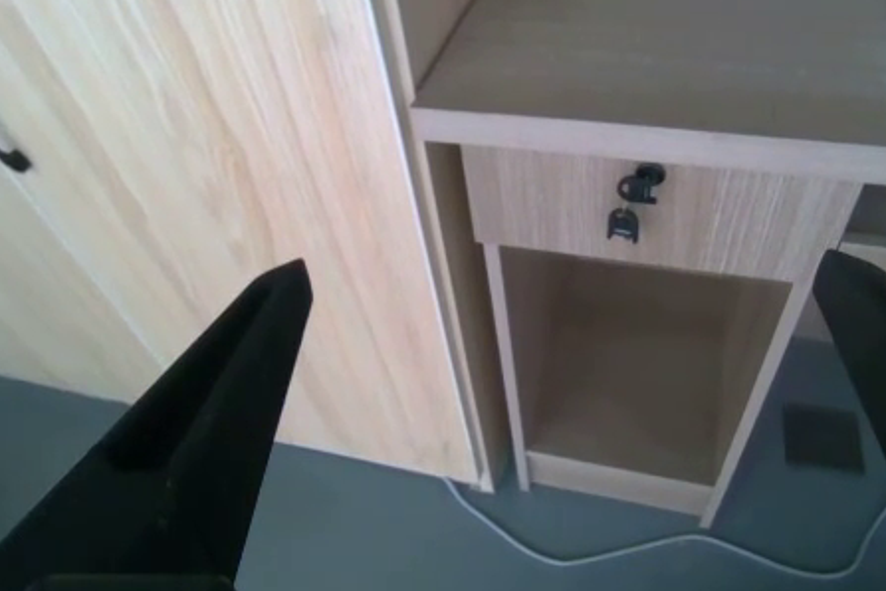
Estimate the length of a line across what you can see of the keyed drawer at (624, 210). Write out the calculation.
Actual size ≈ 27.6 cm
Endpoints: (468, 194), (840, 233)
Size in pixels = √((840 − 468)² + (233 − 194)²) = 374 px
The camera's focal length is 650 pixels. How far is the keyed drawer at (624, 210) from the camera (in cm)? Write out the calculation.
Depth = focal length × actual size ÷ size in pixels = 650 × 27.6 ÷ 374 = 48.0 cm
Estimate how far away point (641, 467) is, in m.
0.850
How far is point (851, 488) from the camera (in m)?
0.918
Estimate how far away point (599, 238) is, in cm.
51.6
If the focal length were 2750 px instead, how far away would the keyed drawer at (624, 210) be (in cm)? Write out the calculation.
Depth = focal length × actual size ÷ size in pixels = 2750 × 27.6 ÷ 374 = 202.9 cm
